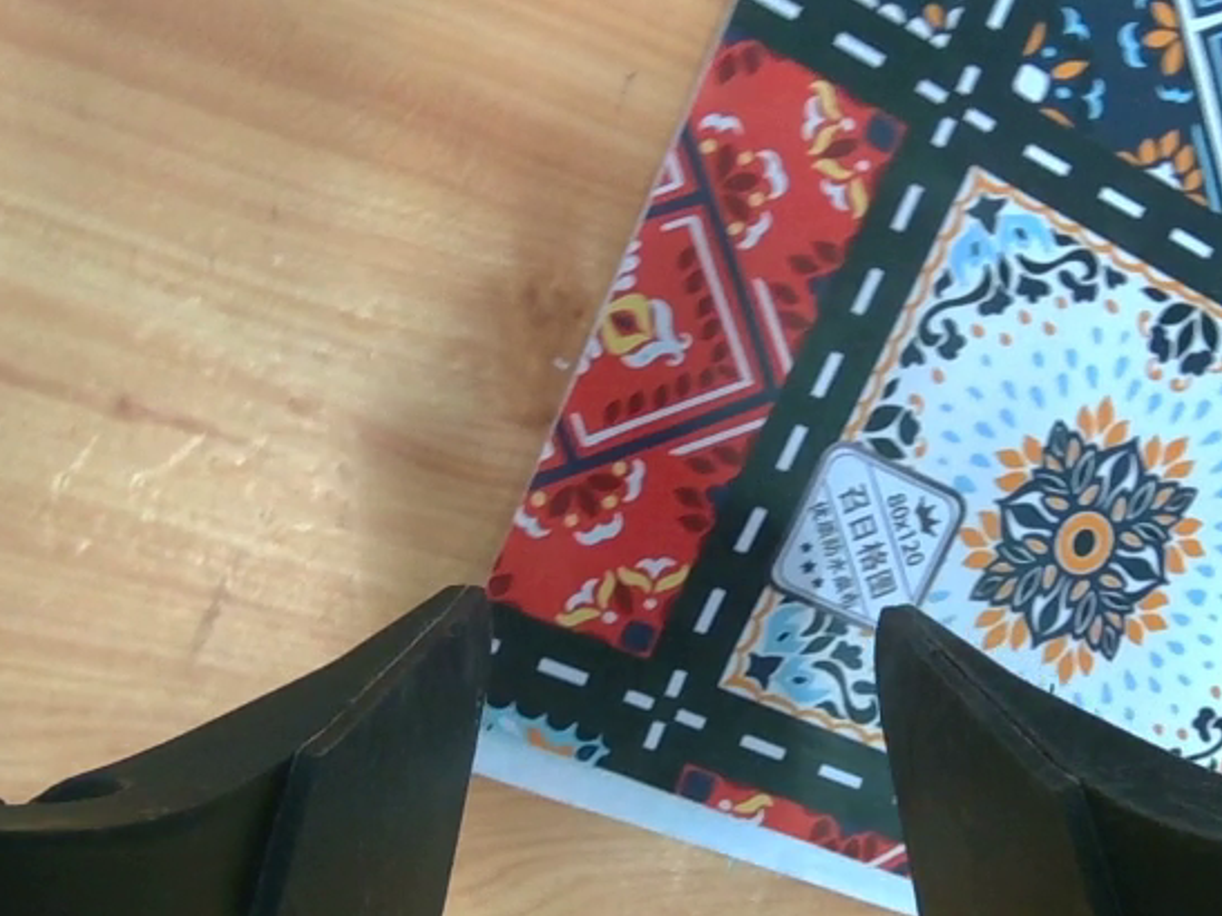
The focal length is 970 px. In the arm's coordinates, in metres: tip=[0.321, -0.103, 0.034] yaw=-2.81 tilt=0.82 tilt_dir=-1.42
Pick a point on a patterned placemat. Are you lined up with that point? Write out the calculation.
Patterned placemat: at (1095, 356)
Where the gripper would land if lowered straight down: (657, 601)
Error right in the image ≈ 0.080 m
Error up in the image ≈ 0.046 m
Image right, in the arm's axes = (cos(yaw), sin(yaw)) = (cos(-2.81), sin(-2.81)) = (-0.946, -0.326)
Image up, in the arm's axes = (-sin(yaw), cos(yaw)) = (0.326, -0.946)
Move = error right × image right + error up × image up = 0.080 × (-0.946, -0.326) + 0.046 × (0.326, -0.946) = (-0.061, -0.070) m
New position = tip + move = (0.321, -0.103) + (-0.061, -0.070) = (0.260, -0.173) m
Length of the move = √((-0.061)² + (-0.070)²) = 0.093 m
Lined up (within 0.02 m)? 0.093 ≥ 0.02, so no
